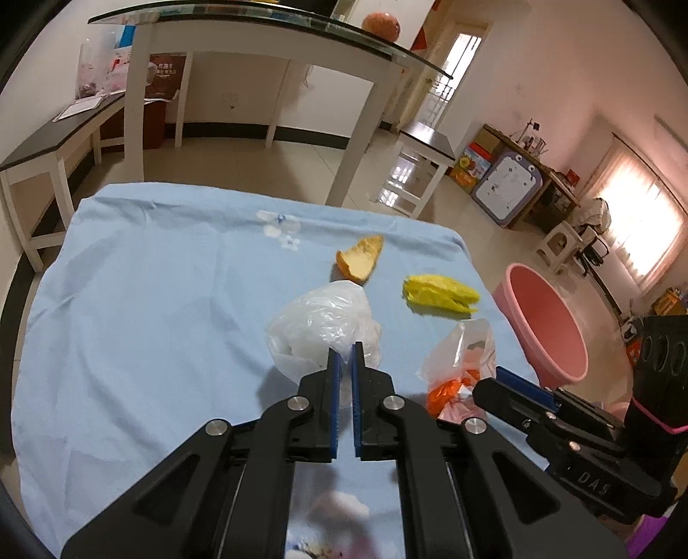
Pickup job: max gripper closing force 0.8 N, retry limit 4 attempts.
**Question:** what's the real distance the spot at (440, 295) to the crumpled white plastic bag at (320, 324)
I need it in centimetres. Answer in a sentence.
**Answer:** Taking depth into account, the spot at (440, 295) and the crumpled white plastic bag at (320, 324) are 17.3 cm apart.

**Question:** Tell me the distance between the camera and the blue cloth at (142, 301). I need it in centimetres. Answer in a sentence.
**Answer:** The camera depth at the blue cloth at (142, 301) is 16.4 cm.

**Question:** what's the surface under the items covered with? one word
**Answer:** Cloth

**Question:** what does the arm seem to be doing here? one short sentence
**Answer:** It seems to be picking up a crumpled white plastic bag, perhaps to clear up litter.

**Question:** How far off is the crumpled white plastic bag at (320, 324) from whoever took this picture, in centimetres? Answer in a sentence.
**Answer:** The crumpled white plastic bag at (320, 324) sits 13.3 cm from the camera.

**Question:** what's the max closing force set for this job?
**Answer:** 0.8 N

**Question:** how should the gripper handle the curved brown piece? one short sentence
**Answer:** Grip it lightly by its edges so it doesn't crumble or get crushed.

